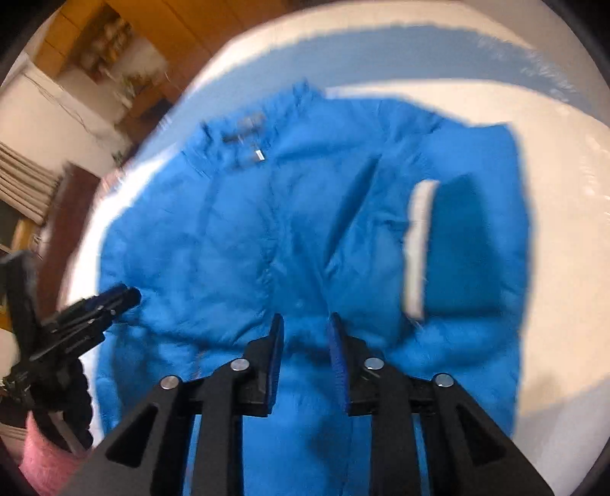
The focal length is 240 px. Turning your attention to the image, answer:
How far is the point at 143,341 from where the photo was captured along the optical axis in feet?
0.600

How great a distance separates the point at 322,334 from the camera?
13.8cm

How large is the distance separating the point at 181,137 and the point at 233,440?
476mm

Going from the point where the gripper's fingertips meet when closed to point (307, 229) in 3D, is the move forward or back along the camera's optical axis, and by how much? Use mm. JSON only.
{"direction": "forward", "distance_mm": 31}

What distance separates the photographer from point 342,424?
0.108 meters

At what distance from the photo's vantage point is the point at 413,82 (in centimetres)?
21.1

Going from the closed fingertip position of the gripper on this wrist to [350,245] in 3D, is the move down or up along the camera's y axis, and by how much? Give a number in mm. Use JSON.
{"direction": "up", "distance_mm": 45}

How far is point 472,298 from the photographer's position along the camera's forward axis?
100 mm

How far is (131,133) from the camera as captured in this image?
1872 mm

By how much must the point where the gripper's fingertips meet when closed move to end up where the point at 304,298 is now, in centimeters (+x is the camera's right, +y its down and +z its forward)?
(-0.2, -1.2, 1.8)

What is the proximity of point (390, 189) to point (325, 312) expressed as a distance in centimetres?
9.1

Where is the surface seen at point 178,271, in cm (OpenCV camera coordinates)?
(-11.7, 1.1, 19.4)

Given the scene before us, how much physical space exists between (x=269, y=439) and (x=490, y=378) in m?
0.135

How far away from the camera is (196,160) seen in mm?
256

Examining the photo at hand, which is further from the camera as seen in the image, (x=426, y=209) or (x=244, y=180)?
(x=244, y=180)

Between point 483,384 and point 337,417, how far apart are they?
0.278 ft

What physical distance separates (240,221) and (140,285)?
5.80 inches

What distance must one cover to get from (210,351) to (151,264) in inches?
5.01

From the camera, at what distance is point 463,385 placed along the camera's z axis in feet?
0.299

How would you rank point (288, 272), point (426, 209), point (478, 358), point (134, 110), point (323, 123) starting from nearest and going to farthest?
point (478, 358), point (426, 209), point (288, 272), point (323, 123), point (134, 110)

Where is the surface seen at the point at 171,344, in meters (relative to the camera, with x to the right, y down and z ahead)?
(-0.118, 0.075, 0.173)

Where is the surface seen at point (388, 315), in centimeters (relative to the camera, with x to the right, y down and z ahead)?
(4.6, 3.1, 12.2)

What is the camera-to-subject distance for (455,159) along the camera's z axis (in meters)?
0.128

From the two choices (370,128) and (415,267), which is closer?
(415,267)

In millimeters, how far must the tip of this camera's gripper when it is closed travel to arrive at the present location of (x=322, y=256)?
45

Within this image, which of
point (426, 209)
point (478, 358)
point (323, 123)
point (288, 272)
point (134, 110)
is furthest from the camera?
point (134, 110)
